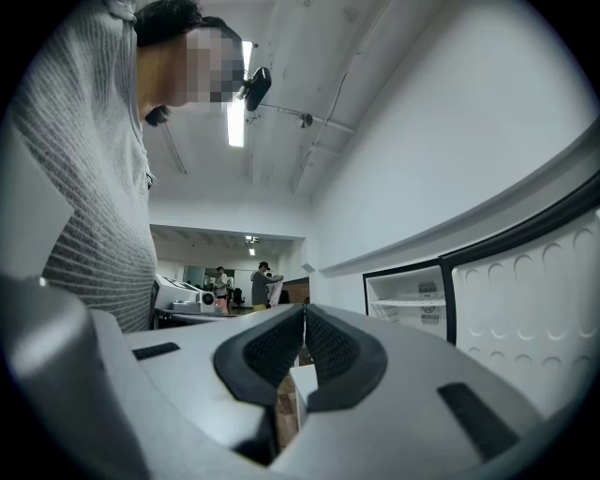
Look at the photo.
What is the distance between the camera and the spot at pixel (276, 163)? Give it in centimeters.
approximately 245 cm
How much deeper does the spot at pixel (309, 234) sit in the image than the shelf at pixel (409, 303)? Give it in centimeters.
approximately 246 cm
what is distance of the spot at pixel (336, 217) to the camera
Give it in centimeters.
approximately 212 cm
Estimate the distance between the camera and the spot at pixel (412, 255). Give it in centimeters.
approximately 103 cm
